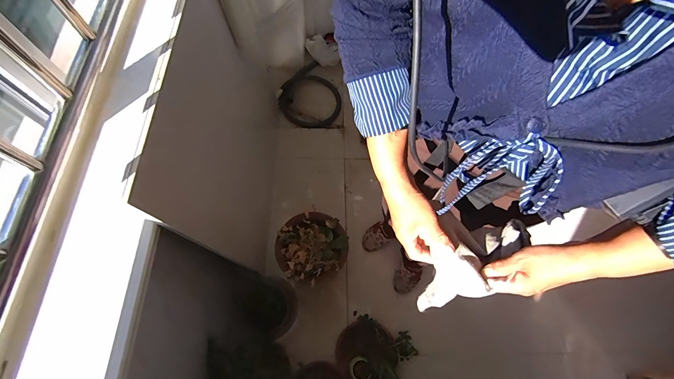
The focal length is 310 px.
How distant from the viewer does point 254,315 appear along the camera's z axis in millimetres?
1057

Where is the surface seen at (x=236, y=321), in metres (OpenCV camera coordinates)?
(-0.336, 0.440, 1.027)

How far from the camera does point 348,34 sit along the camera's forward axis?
0.353 metres

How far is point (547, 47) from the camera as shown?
199 millimetres

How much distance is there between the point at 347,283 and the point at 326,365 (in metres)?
0.273

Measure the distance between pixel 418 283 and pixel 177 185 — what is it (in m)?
0.968

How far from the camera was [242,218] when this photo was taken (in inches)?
51.83

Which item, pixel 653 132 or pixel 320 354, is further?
pixel 320 354

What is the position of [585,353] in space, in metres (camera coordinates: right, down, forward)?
(0.910, 0.598, 1.122)

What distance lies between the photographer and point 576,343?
1.095m

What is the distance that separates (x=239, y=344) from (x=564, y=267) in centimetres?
96.0

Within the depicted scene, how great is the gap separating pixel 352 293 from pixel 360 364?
0.740ft

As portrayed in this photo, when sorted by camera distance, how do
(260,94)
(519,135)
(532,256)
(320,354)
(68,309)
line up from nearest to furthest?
(519,135) < (532,256) < (68,309) < (320,354) < (260,94)

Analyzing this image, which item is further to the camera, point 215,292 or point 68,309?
point 215,292

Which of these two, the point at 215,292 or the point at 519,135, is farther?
the point at 215,292

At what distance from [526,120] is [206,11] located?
0.806 metres

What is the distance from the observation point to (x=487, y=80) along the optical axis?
0.238 metres

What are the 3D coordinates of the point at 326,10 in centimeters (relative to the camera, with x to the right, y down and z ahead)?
(-5.5, -90.3, 154.4)

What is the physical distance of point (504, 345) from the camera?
3.668 feet

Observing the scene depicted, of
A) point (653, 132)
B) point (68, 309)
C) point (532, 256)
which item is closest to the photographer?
point (653, 132)

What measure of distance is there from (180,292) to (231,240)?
331mm

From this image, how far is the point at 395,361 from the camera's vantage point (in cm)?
99.9

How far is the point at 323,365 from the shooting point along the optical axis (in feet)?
3.276
